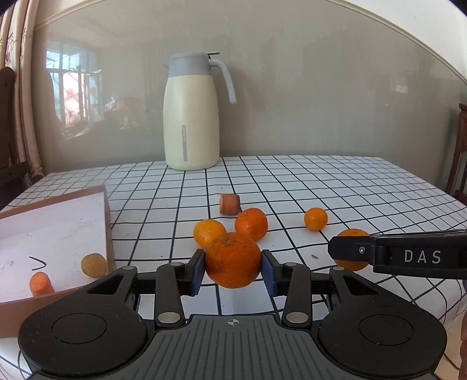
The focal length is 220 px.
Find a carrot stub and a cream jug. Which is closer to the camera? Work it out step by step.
Carrot stub: pixel (230, 204), depth ≈ 29.4 cm
Cream jug: pixel (191, 117), depth ≈ 43.0 cm
Comparison: 29.4 < 43.0
Answer: carrot stub
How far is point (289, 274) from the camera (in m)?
0.101
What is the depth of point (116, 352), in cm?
4.1
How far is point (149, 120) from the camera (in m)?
0.542
